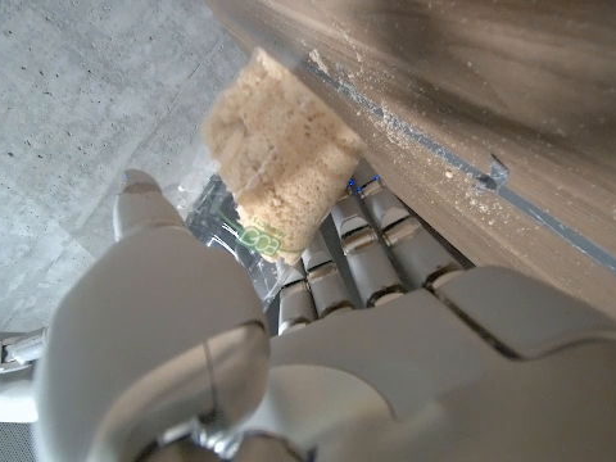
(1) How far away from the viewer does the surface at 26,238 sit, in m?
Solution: About 0.806 m from the camera.
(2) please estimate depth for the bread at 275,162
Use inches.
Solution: About 4.6 in from the camera.
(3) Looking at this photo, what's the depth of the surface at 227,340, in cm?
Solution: It's 4.6 cm away.
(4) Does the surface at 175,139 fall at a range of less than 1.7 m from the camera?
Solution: Yes
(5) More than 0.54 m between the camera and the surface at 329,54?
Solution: No
